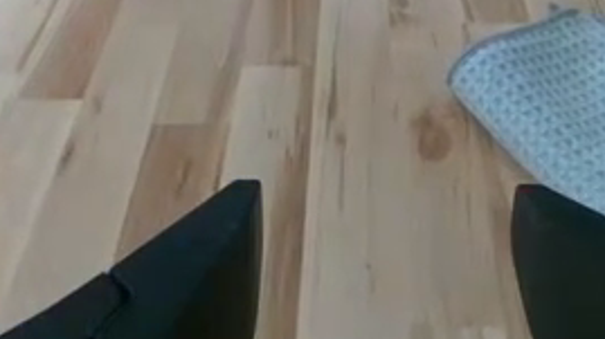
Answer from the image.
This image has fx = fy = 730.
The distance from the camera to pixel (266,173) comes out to 16 in.
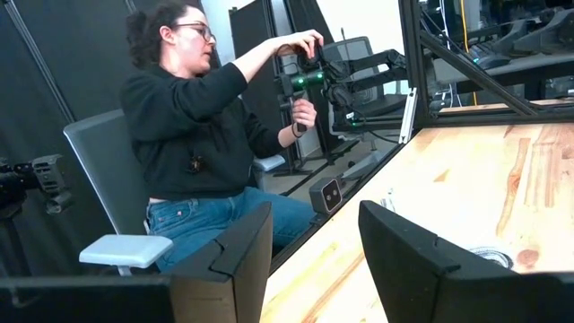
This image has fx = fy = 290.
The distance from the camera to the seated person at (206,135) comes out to 31 in.
